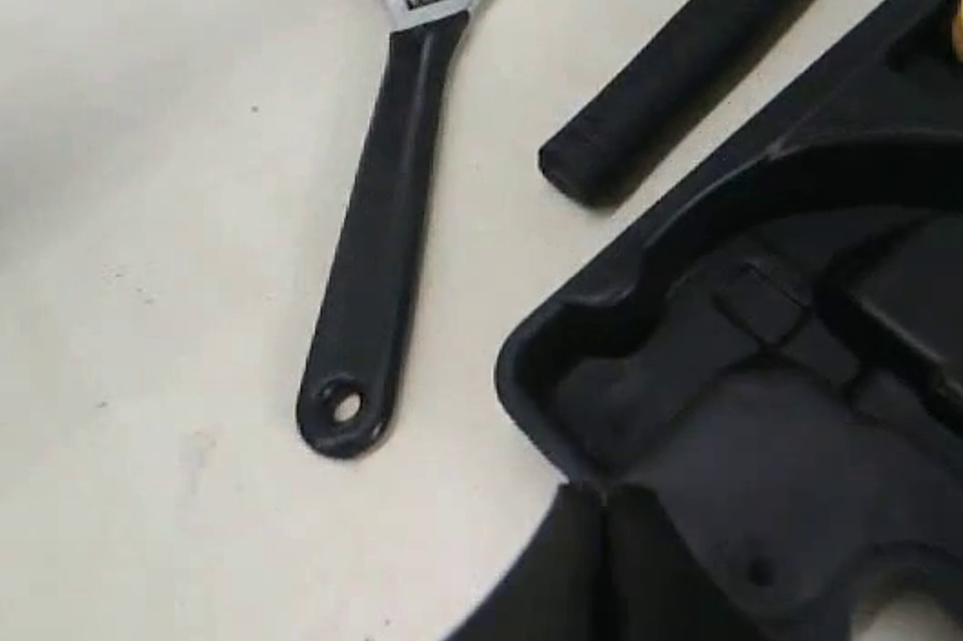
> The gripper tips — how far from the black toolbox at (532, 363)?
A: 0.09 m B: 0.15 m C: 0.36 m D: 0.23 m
A: 0.09 m
